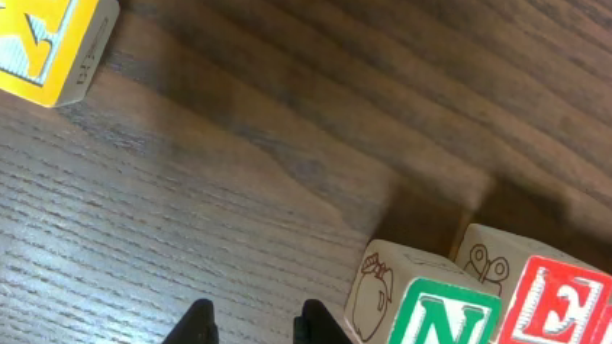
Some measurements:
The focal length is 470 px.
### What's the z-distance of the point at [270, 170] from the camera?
5.7 inches, roughly.

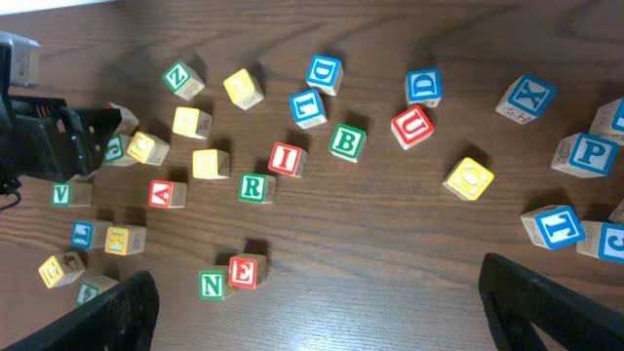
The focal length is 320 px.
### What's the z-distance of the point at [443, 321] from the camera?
12.2 inches, roughly.

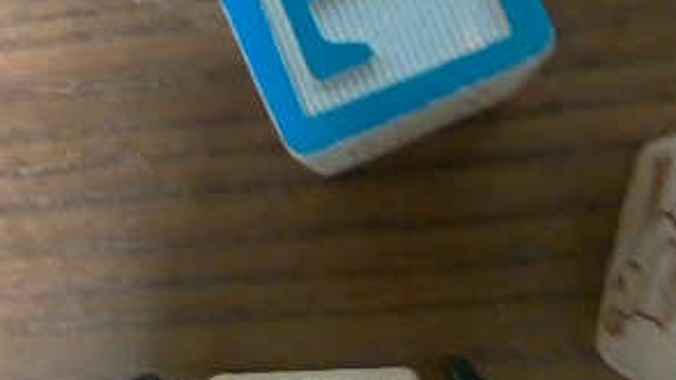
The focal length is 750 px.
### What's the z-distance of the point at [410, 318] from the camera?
4.2 inches, roughly.

